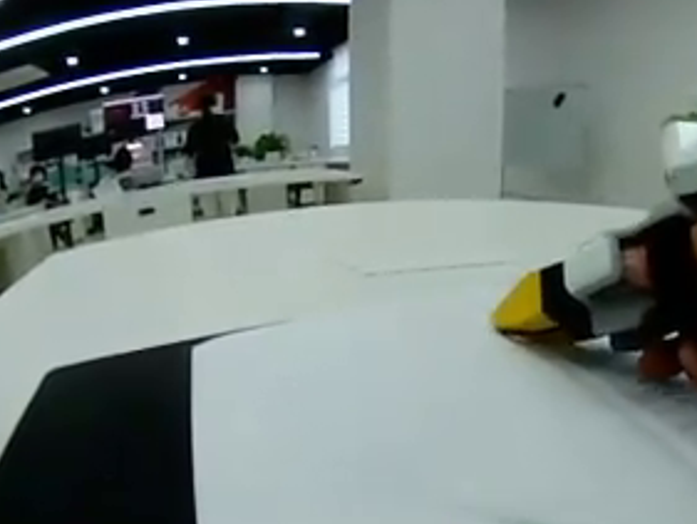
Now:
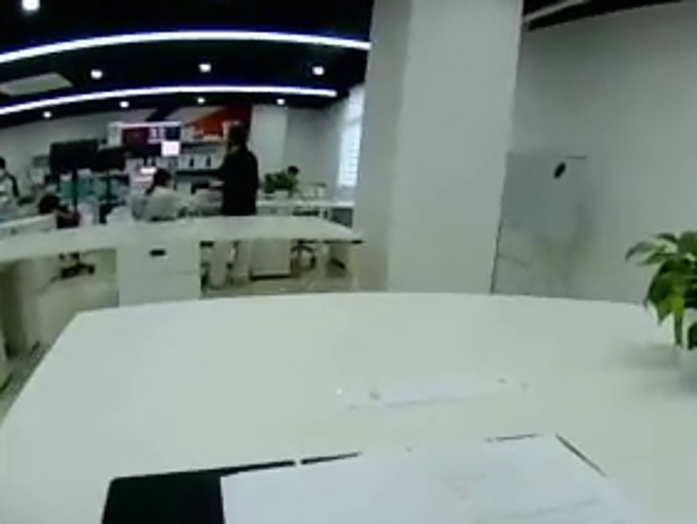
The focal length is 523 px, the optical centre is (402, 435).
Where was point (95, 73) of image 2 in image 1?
[71, 60]
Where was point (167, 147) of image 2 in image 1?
[151, 121]
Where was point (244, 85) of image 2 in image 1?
[225, 56]
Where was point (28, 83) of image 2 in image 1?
[3, 78]
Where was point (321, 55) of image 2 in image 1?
[300, 15]
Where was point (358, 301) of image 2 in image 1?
[358, 210]
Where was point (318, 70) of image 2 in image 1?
[299, 32]
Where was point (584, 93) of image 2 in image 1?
[575, 23]
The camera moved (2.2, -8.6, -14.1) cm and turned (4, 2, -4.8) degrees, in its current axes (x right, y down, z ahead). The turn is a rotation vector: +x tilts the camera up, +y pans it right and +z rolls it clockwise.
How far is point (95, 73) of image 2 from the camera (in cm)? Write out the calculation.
Same point in image 1: (71, 60)
Lens distortion: too large to triangulate
Depth: about 430.3 cm
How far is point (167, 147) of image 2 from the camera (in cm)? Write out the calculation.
Same point in image 1: (151, 121)
Lens distortion: too large to triangulate
Depth: about 404.7 cm
